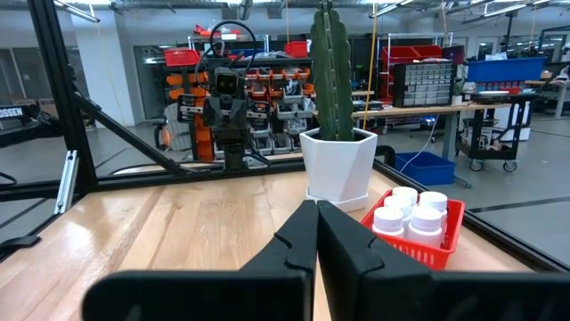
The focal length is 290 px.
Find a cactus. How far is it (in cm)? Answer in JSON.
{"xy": [329, 45], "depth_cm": 47.4}
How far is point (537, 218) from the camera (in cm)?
205.1
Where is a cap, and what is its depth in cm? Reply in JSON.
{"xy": [432, 199], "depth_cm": 40.3}
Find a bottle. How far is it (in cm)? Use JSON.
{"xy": [424, 228], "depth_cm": 36.8}
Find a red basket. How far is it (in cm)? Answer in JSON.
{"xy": [430, 255], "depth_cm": 32.7}
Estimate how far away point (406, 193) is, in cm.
42.4
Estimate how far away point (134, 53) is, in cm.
491.3
